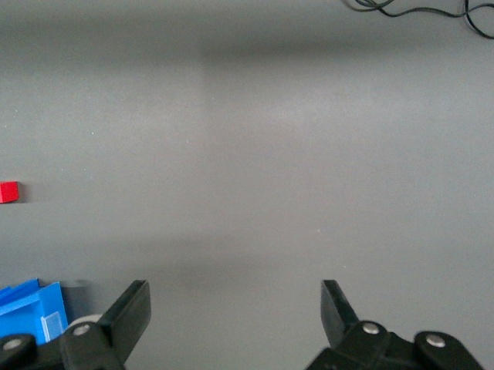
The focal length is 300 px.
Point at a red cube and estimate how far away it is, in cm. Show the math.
Pixel: (8, 192)
Endpoints: (10, 181), (10, 203)
Span in the image = 203 − 181 = 22 px
Physical span ≈ 4.1 cm
Distance = focal length × physical span / span in the image = 300 × 4.1 / 22 = 55.9 cm
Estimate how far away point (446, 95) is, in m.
0.519
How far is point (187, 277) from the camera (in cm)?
57.6
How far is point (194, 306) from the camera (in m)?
0.583
